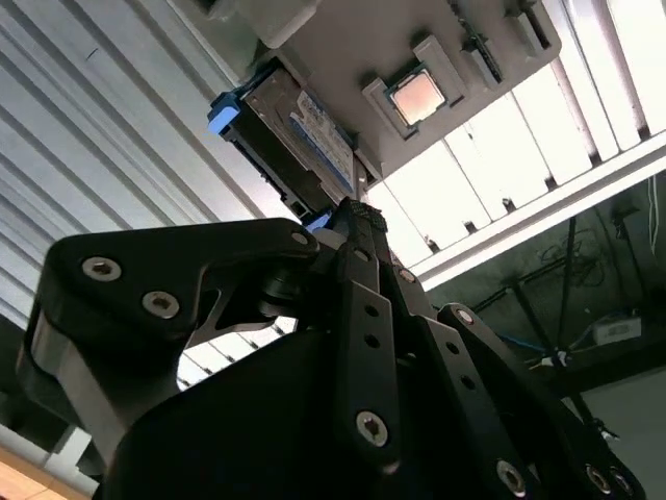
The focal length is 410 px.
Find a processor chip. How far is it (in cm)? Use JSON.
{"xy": [417, 98], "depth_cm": 31.7}
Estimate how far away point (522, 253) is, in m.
1.36
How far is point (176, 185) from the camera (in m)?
0.39
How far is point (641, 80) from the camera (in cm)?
32.3
